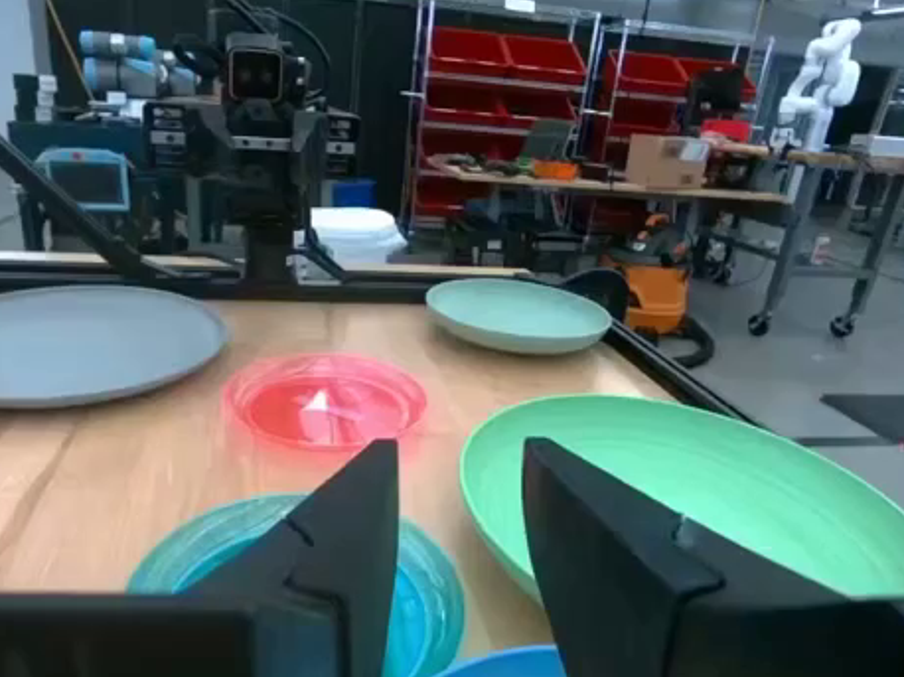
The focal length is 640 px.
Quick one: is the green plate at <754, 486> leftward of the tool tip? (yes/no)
no
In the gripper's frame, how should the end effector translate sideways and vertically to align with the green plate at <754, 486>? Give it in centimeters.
right by 22.0 / down by 16.6
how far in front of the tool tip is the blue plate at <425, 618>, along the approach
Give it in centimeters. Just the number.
14.6
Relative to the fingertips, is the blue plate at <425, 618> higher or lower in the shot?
lower
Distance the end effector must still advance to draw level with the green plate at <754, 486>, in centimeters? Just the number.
25.8
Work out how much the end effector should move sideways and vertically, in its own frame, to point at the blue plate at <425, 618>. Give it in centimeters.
right by 0.4 / down by 16.9
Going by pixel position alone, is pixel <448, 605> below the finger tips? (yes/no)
yes
